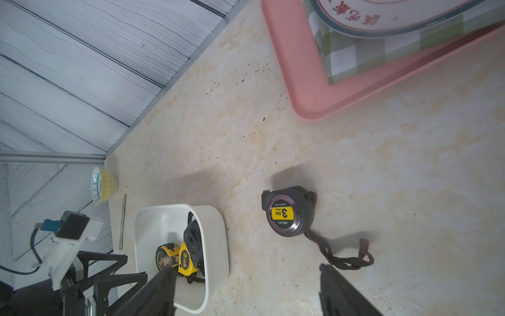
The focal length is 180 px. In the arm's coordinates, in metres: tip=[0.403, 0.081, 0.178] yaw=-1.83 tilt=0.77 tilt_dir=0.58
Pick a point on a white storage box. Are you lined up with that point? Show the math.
White storage box: pixel (160, 222)
Spot straight below the gripper: (326, 212)
Error right in the picture ≈ -0.380 m
Error up in the picture ≈ -0.068 m
Picture right, in the arm's axes = (cos(yaw), sin(yaw)) = (cos(-1.83), sin(-1.83)) = (-0.256, -0.967)
Picture up, in the arm's axes = (-sin(yaw), cos(yaw)) = (0.967, -0.256)
Move = error right × picture right + error up × picture up = -0.380 × (-0.256, -0.967) + (-0.068) × (0.967, -0.256) = (0.032, 0.385) m
Goal = tip + move = (0.403, 0.081) + (0.032, 0.385) = (0.435, 0.466) m
Length of the move = √(0.032² + 0.385²) = 0.386 m
Lined up (within 0.02 m)? 0.386 ≥ 0.02, so no
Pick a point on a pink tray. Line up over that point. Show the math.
Pink tray: pixel (318, 100)
Spot straight below the gripper: (326, 212)
Error right in the picture ≈ -0.008 m
Error up in the picture ≈ 0.136 m
Picture right, in the arm's axes = (cos(yaw), sin(yaw)) = (cos(-1.83), sin(-1.83)) = (-0.256, -0.967)
Picture up, in the arm's axes = (-sin(yaw), cos(yaw)) = (0.967, -0.256)
Move = error right × picture right + error up × picture up = -0.008 × (-0.256, -0.967) + 0.136 × (0.967, -0.256) = (0.134, -0.027) m
Goal = tip + move = (0.403, 0.081) + (0.134, -0.027) = (0.537, 0.054) m
Length of the move = √(0.134² + (-0.027)²) = 0.137 m
Lined up before moving (within 0.02 m)? 0.137 ≥ 0.02, so no
